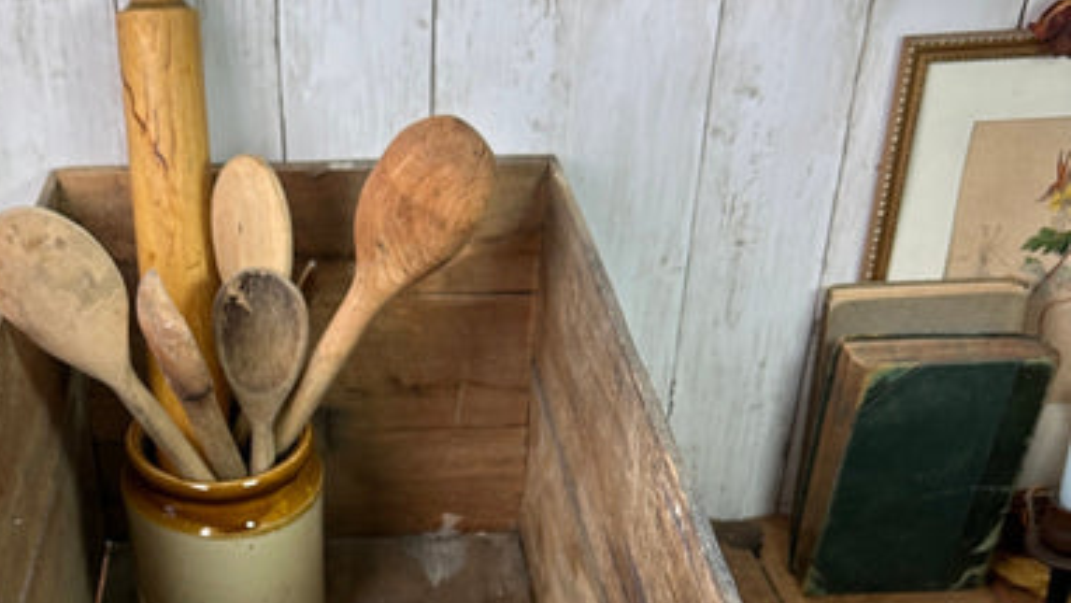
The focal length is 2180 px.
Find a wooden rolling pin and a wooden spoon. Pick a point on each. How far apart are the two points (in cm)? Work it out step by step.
Wooden rolling pin: pixel (169, 144), depth ~ 106.1 cm
Wooden spoon: pixel (399, 239), depth ~ 102.4 cm
Gap across the image ~ 12.2 cm
Depth gap = 106.1 - 102.4 = 3.7 cm
Distance = sqrt(gap across the image**2 + depth gap**2) = sqrt(12.2**2 + 3.7**2) = 12.7 cm
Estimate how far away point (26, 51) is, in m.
1.121
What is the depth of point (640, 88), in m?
1.139
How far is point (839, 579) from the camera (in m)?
1.245
